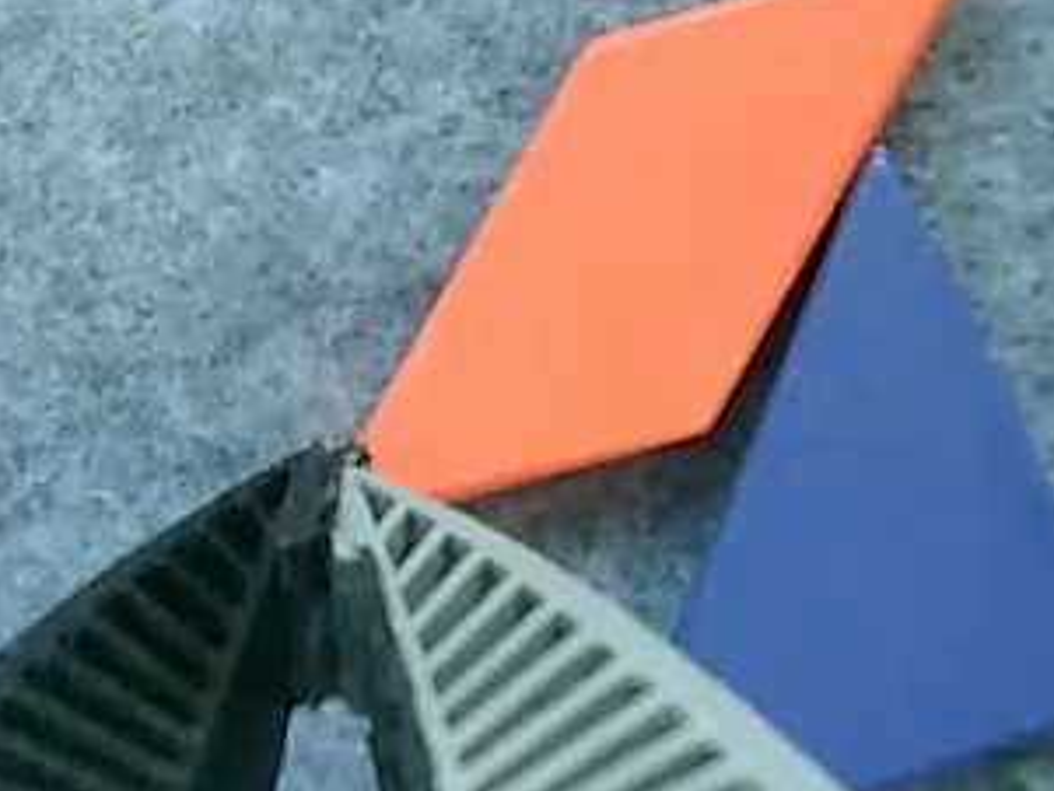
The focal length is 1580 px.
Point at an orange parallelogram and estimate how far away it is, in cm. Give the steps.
Position in the image: (600, 316)
Endpoints: (541, 125), (796, 271)
Apparent size = √((796 − 541)² + (271 − 125)²) = 294 px
Real size ≈ 2.5 cm
Distance from the camera = focal length × real size ÷ apparent size = 1580 × 2.5 ÷ 294 = 13.4 cm
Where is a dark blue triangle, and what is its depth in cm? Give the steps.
Position in the image: (894, 596)
Endpoints: (705, 566), (1020, 420)
Apparent size = √((1020 − 705)² + (566 − 420)²) = 347 px
Real size ≈ 2.7 cm
Distance from the camera = focal length × real size ÷ apparent size = 1580 × 2.7 ÷ 347 = 12.3 cm
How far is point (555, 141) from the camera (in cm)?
13.5
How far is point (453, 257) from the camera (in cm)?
14.5
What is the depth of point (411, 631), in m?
0.104
